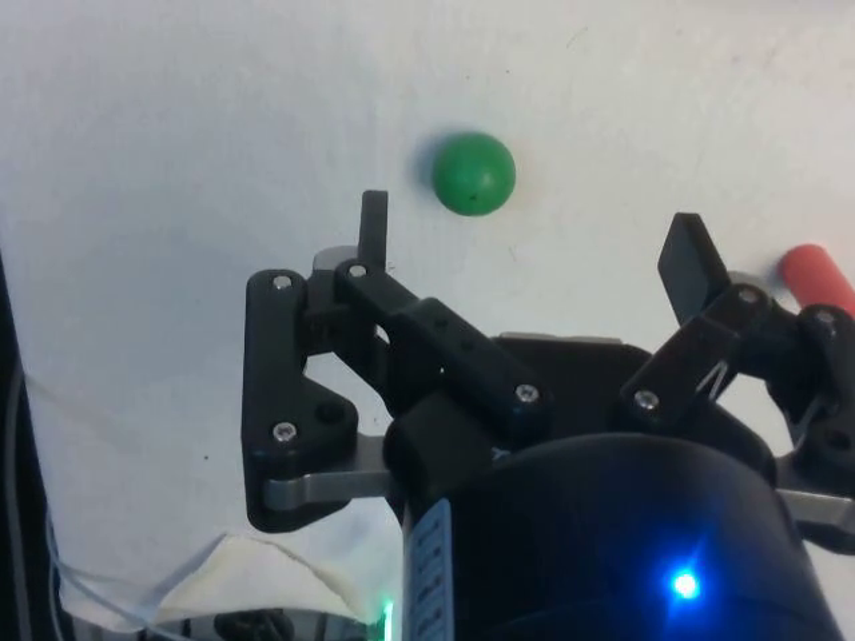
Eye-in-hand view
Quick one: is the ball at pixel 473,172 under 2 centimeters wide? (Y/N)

N

